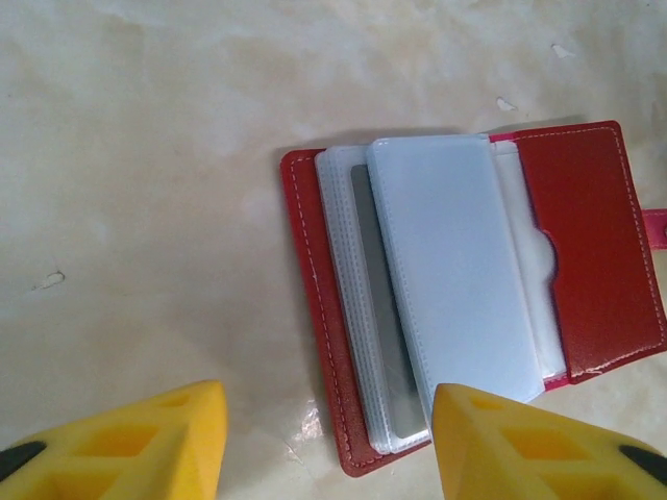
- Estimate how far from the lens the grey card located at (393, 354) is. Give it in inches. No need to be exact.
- 5 in
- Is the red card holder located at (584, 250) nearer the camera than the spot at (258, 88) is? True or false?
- false
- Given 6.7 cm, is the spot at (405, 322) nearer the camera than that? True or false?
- false
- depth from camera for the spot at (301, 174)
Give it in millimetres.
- 130 mm
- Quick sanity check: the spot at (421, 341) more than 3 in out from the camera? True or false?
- true
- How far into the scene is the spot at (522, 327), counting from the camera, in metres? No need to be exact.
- 0.15 m
